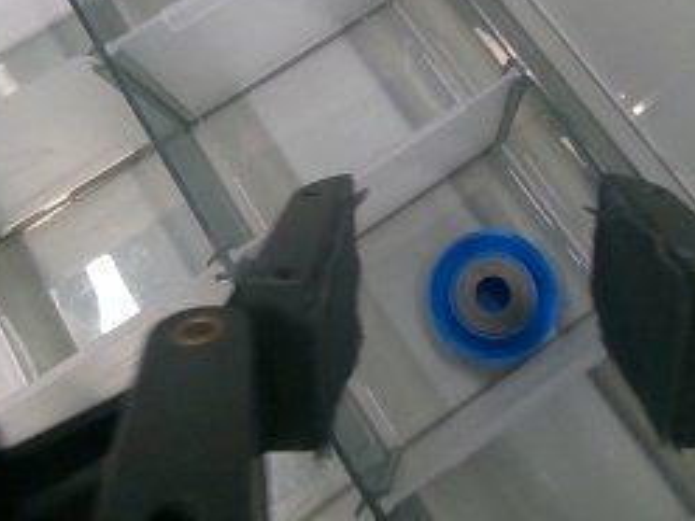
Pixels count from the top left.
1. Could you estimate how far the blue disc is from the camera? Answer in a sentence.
The depth at the blue disc is 13.9 centimetres.
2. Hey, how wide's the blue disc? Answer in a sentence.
The span of the blue disc from edge to edge is 2.8 centimetres.
